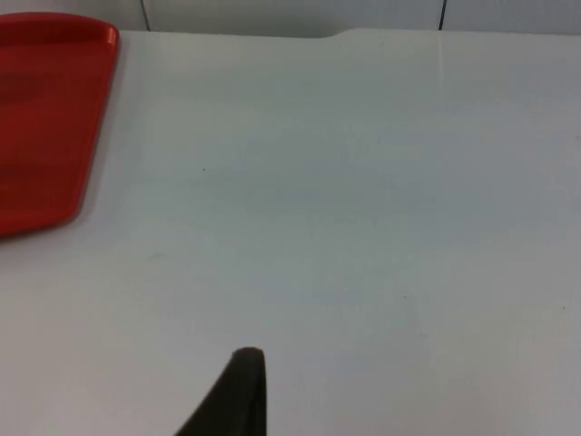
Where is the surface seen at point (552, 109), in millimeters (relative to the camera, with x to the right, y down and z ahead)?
(289, -137, 613)

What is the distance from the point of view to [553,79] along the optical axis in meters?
0.649

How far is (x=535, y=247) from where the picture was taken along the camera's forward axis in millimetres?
490

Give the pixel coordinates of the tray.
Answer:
[46,118]

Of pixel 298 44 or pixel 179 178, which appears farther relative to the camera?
pixel 298 44

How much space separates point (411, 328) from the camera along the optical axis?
0.443 meters

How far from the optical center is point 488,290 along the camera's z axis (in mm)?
463

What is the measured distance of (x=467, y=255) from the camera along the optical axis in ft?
1.599

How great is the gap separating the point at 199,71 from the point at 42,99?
188mm

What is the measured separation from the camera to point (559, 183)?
54.0 centimetres

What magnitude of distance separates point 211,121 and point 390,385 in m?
0.362

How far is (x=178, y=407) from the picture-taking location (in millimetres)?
408

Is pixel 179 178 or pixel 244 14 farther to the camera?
pixel 244 14

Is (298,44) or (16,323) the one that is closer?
(16,323)

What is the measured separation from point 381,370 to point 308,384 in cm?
5.7

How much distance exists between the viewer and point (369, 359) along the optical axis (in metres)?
0.427

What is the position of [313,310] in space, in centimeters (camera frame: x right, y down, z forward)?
(2.0, 6.3, 45.7)

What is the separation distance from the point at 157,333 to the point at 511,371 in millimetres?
275
